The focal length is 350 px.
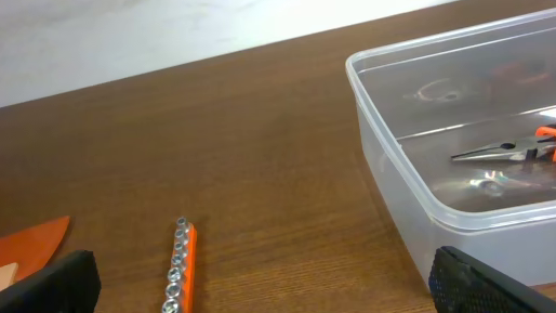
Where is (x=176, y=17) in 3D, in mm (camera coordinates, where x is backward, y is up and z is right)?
(-574, 232, -170)

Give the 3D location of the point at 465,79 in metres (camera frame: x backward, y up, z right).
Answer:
(-0.315, 0.069, 0.168)

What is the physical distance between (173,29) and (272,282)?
47.5 centimetres

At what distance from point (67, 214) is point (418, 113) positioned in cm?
37.4

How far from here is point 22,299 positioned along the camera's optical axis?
0.067 metres

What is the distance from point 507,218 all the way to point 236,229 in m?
0.209

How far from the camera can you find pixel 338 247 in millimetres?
281

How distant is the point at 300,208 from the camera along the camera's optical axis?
1.041 feet

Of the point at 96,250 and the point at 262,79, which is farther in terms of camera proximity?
the point at 262,79

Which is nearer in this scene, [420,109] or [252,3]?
[420,109]

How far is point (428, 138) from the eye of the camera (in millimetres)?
350

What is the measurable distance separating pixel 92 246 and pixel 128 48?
0.392 meters

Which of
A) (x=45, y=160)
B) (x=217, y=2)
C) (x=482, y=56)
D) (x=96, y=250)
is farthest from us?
(x=217, y=2)

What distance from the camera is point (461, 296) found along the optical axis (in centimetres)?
8.4

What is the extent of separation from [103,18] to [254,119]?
0.341m

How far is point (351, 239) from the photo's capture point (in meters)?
0.284

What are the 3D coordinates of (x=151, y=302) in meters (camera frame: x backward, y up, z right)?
(-0.273, -0.113, -0.098)

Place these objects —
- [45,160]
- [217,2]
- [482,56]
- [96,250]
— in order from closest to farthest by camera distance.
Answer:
[482,56]
[96,250]
[45,160]
[217,2]

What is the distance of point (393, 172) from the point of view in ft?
0.730

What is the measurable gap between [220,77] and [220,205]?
27.3cm

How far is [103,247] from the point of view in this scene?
12.83 inches

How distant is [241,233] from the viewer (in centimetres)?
30.8

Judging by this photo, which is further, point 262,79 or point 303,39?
point 303,39
